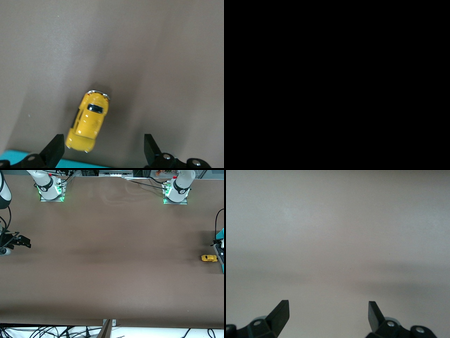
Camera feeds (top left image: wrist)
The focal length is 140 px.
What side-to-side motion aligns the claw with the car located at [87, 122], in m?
0.03 left
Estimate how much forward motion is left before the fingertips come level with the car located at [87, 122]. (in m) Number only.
0.05
